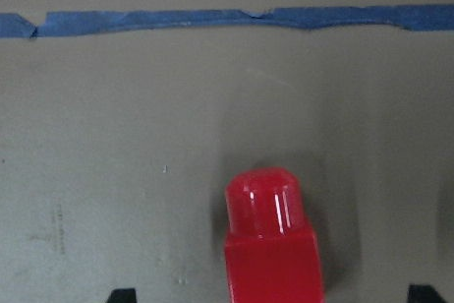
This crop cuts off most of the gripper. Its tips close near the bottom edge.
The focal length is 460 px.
1. How far does the red brick at pixel (272, 276) lie from the point of view of this shot? A rough figure will do.
15 centimeters
2. Estimate the sideways and vertical offset of the red brick at pixel (272, 276) from the gripper's line of sight. A rough figure will do.
0 centimeters to the right, 1 centimeter up
